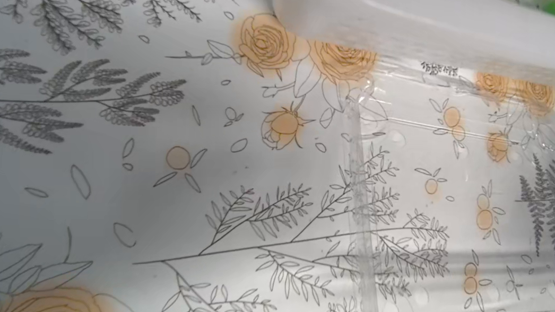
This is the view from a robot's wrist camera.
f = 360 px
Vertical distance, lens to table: 16.4 cm
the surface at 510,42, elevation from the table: 10.4 cm
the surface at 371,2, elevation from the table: 10.4 cm
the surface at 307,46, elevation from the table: 0.0 cm
